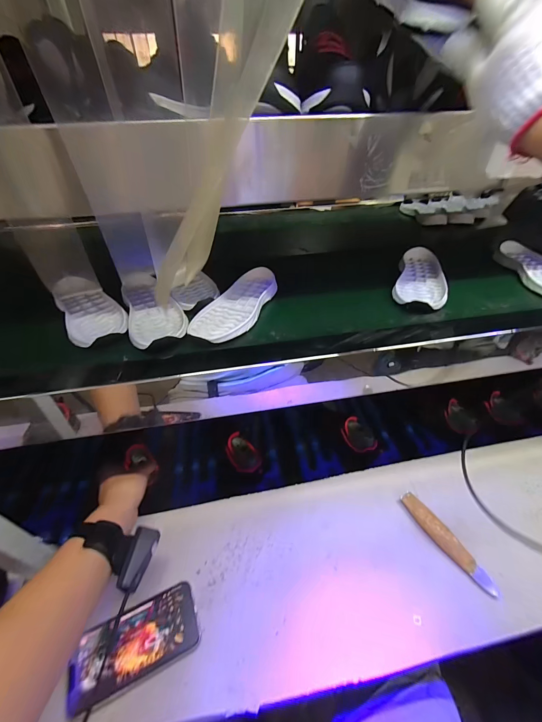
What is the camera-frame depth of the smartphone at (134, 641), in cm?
38.8
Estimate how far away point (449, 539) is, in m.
0.459
